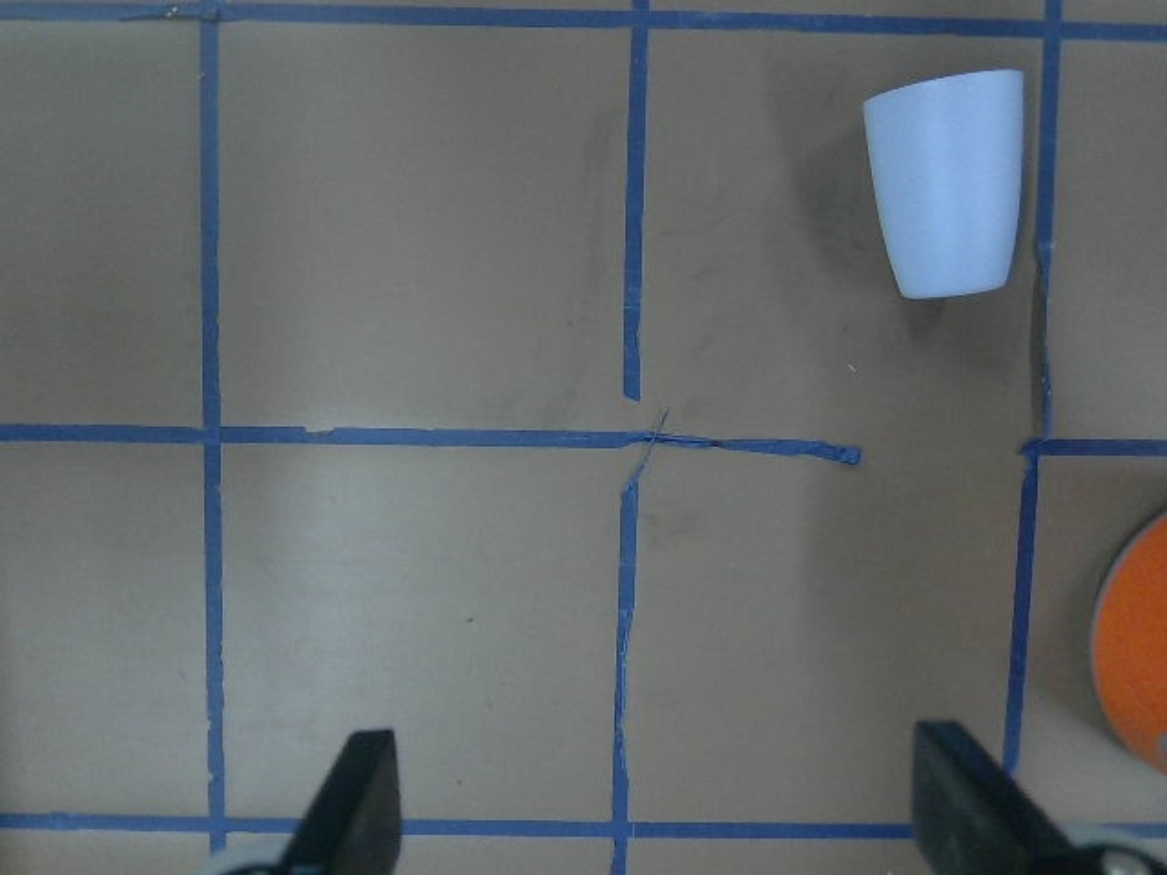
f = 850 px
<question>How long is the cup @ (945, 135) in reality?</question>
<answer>10.7 cm.</answer>
